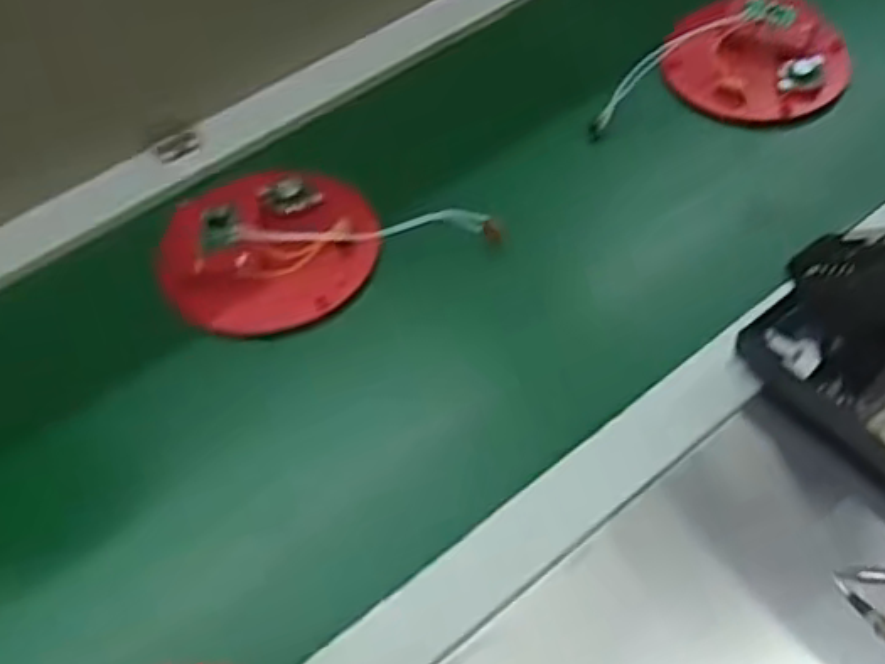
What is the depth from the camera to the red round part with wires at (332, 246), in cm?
55.6
